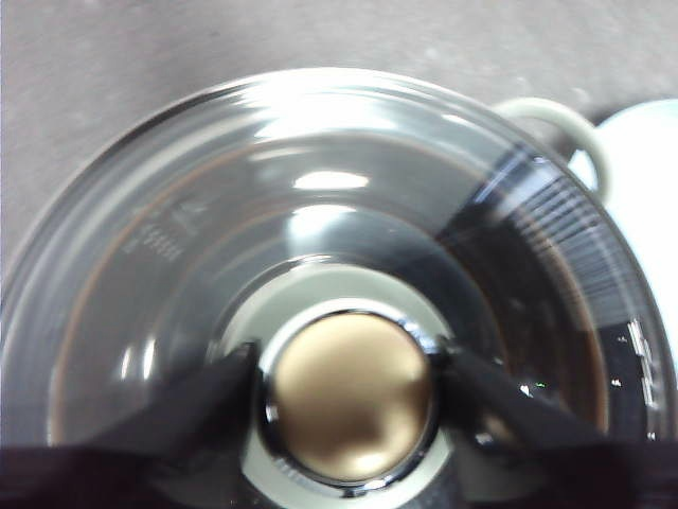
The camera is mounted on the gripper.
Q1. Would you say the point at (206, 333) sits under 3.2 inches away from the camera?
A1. no

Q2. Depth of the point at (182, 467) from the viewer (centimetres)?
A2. 8.5 centimetres

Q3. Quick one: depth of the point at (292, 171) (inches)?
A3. 6.3 inches

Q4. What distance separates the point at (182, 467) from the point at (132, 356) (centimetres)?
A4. 8.3 centimetres

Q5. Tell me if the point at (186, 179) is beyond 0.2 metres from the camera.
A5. no

